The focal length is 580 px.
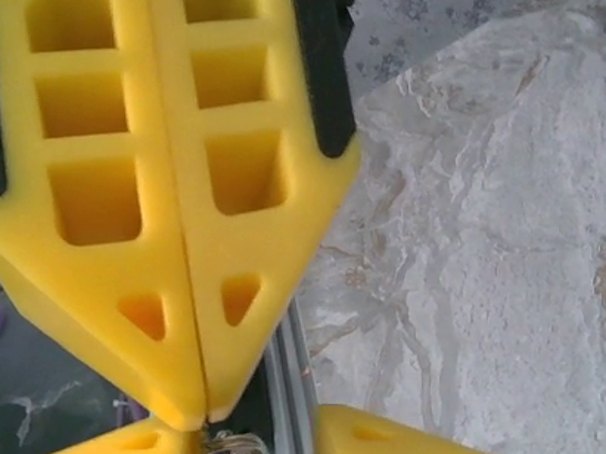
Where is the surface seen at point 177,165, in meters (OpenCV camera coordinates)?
(-0.016, -0.008, 0.071)

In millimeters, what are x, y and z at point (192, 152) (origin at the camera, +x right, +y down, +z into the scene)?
(-14, -9, 72)

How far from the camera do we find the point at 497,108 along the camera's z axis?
0.516 metres

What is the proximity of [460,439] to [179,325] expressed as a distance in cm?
32.3

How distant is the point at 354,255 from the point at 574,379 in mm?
196

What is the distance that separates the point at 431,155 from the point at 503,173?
0.073 m

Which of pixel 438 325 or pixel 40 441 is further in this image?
pixel 40 441

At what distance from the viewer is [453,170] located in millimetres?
495

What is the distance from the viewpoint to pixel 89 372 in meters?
0.570

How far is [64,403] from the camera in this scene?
56.0 cm

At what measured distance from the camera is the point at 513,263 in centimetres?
41.0

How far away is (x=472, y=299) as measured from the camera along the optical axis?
407mm

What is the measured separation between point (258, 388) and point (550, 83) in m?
0.351

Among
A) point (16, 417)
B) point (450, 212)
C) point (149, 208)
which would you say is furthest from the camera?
point (16, 417)

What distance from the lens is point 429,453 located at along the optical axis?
76 millimetres

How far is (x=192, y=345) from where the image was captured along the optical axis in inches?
2.78

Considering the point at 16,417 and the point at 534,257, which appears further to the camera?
the point at 16,417
